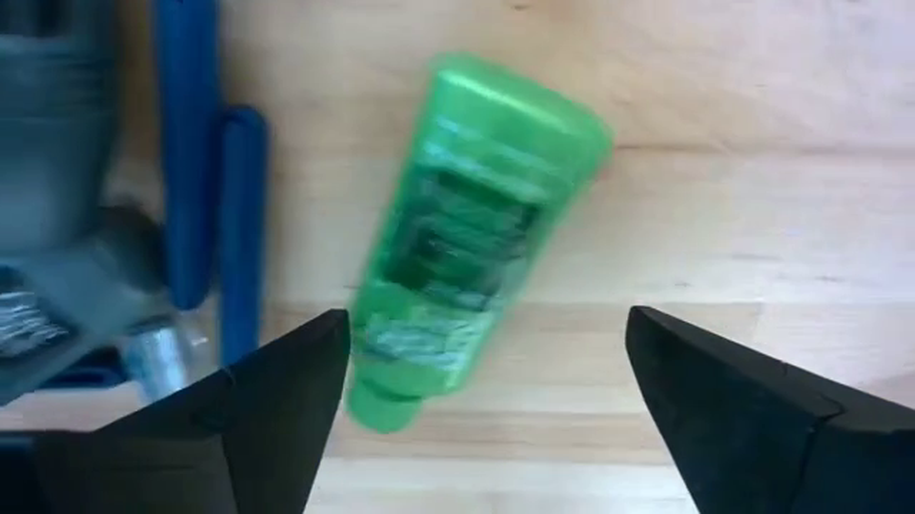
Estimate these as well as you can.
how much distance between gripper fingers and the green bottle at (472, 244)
23 millimeters
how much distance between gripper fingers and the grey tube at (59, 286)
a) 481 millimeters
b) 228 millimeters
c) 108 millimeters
c
